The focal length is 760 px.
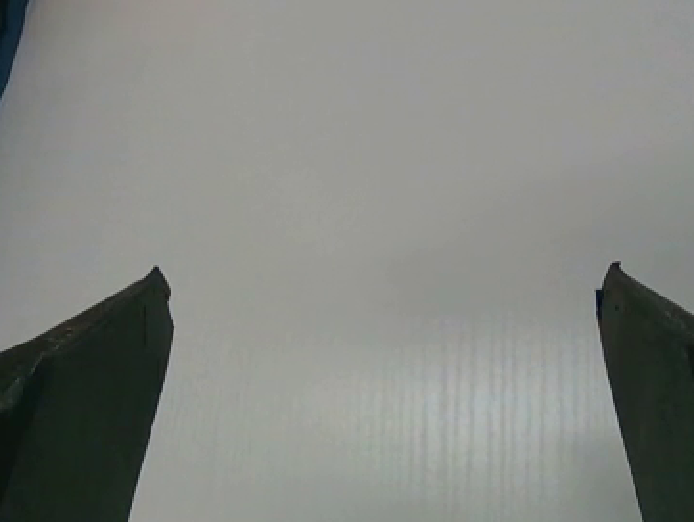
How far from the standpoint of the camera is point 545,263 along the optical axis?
0.265 metres

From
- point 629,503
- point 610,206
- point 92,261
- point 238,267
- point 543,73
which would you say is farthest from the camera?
point 92,261

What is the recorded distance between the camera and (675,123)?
0.829 feet

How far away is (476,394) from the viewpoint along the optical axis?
0.872 ft

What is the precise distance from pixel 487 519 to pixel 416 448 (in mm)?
35

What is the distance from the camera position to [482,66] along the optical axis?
0.305m

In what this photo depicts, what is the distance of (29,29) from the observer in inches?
20.47

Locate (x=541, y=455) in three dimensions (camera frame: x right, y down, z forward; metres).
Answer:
(0.064, 0.063, 0.247)

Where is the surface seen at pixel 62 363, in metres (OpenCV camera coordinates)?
(-0.039, 0.014, 0.110)

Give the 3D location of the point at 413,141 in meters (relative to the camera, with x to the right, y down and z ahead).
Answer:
(0.028, -0.051, 0.313)

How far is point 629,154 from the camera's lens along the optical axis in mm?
259

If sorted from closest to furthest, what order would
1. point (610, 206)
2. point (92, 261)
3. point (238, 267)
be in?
point (610, 206)
point (238, 267)
point (92, 261)

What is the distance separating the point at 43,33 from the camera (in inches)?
20.02

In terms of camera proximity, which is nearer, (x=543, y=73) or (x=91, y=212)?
(x=543, y=73)

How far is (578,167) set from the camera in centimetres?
26.8

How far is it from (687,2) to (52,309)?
34.1cm

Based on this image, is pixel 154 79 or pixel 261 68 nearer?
pixel 261 68

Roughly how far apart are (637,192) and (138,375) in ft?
0.606

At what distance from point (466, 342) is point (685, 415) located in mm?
171

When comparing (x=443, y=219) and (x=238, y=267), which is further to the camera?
(x=238, y=267)

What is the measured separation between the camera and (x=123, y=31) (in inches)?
17.99

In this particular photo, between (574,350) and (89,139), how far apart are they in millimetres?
312
